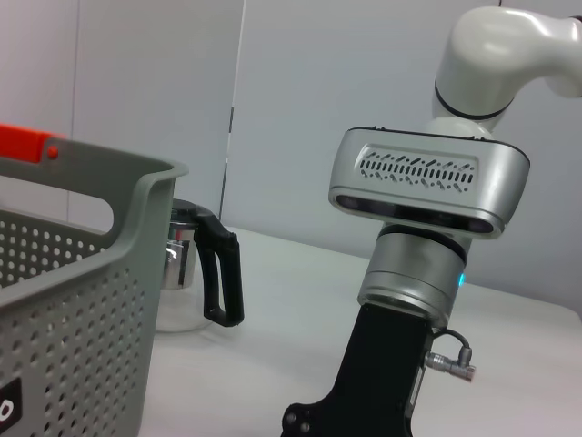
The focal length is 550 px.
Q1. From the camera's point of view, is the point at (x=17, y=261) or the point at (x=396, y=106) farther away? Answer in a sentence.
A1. The more distant is the point at (x=396, y=106).

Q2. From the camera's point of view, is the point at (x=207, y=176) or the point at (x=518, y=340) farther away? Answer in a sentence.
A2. The more distant is the point at (x=207, y=176).

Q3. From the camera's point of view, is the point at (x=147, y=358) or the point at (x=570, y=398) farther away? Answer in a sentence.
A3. The more distant is the point at (x=570, y=398).

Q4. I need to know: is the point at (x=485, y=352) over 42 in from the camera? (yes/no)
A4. no

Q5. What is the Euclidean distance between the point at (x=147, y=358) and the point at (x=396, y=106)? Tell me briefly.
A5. Somewhere around 24.5 in.

